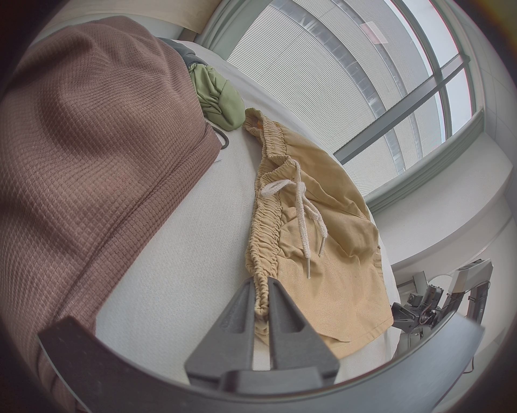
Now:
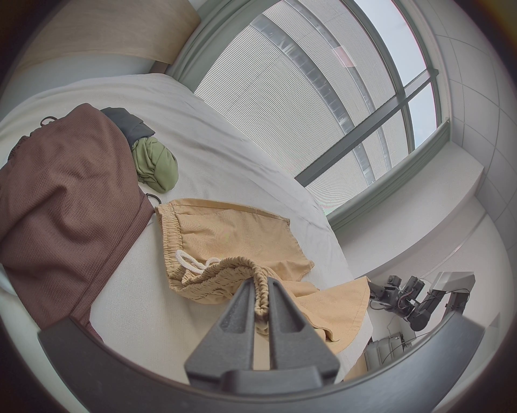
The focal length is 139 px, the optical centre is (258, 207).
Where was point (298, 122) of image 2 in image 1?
[332, 100]
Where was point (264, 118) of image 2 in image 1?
[297, 93]
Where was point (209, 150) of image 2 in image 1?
[259, 109]
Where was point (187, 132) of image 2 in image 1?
[233, 87]
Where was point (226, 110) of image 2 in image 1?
[257, 83]
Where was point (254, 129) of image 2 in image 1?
[286, 105]
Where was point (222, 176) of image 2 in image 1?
hidden
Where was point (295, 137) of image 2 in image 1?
[328, 115]
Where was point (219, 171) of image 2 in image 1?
hidden
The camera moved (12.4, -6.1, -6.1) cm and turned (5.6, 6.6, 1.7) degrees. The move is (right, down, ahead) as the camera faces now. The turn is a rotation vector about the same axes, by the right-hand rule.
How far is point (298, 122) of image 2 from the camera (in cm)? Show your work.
Same point in image 1: (332, 100)
Lens distortion: too large to triangulate
Depth ≈ 113.8 cm
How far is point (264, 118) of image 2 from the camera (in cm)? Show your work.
Same point in image 1: (297, 93)
Lens distortion: too large to triangulate
Depth ≈ 108.4 cm
